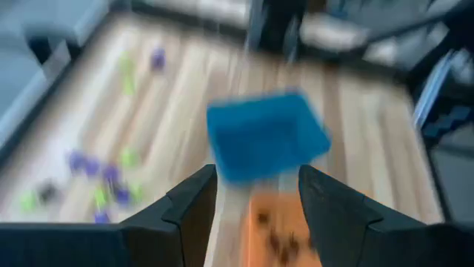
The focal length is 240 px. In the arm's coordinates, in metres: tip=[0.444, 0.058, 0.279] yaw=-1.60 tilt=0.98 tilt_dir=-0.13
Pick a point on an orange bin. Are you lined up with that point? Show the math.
Orange bin: pixel (275, 230)
Spot straight below the gripper: (215, 264)
Gap right in the picture ~ 0.091 m
Gap up in the picture ~ 0.050 m
Picture right, in the arm's axes = (cos(yaw), sin(yaw)) = (cos(-1.60), sin(-1.60)) = (-0.029, -1.000)
Picture up, in the arm's axes = (-sin(yaw), cos(yaw)) = (1.000, -0.029)
Move = gap right * picture right + gap up * picture up = 0.091 * (-0.029, -1.000) + 0.050 * (1.000, -0.029) = (0.047, -0.092) m
New position = tip + move = (0.444, 0.058) + (0.047, -0.092) = (0.491, -0.034) m
Distance to move = sqrt(0.047**2 + (-0.092)**2) = 0.103 m
Lined up (within 0.02 m)? 0.103 >= 0.02, so no
